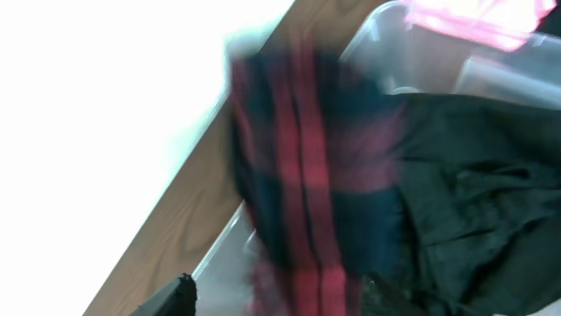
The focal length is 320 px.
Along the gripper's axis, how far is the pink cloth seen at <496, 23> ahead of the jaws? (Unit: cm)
32.1

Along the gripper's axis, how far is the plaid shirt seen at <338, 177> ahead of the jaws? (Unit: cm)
21.5

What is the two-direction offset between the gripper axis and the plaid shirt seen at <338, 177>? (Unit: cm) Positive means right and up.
+6.9, -6.9

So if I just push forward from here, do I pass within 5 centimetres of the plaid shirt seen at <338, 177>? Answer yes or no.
No

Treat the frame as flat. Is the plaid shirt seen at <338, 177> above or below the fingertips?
Above

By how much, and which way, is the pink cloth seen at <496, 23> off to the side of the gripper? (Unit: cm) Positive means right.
+25.5

